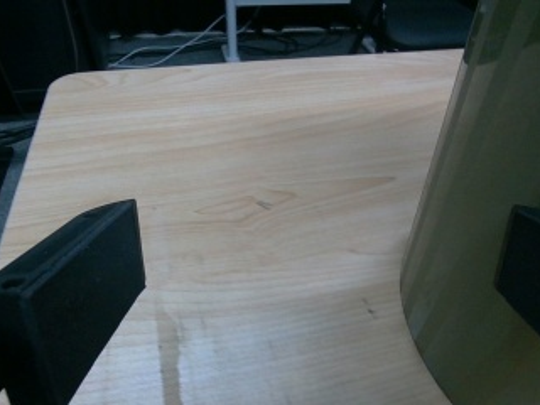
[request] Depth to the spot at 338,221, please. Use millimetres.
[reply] 217
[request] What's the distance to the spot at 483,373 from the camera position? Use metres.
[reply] 0.131
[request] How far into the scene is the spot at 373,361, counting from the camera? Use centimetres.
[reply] 15.8
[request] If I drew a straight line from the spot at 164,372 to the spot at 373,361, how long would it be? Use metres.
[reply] 0.089
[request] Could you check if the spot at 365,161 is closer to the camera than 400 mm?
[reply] Yes.
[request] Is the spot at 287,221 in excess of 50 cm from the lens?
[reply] No.
